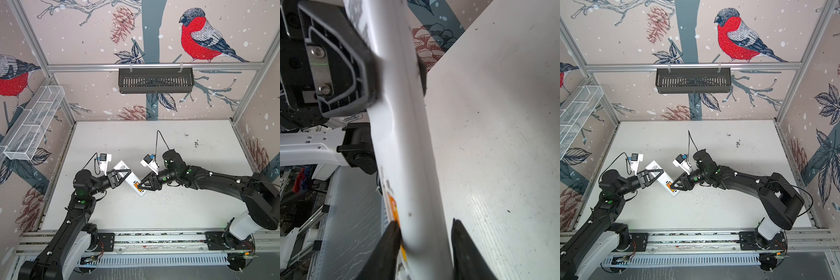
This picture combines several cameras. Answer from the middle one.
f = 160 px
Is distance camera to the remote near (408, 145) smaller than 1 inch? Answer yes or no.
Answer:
No
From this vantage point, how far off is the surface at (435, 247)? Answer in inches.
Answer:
2.5 inches
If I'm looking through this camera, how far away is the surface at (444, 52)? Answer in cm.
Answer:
53.9 centimetres
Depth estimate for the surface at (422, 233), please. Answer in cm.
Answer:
6.4 centimetres
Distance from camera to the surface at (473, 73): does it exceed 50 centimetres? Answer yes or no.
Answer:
No
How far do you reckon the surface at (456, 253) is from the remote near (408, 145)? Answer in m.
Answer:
0.054 metres
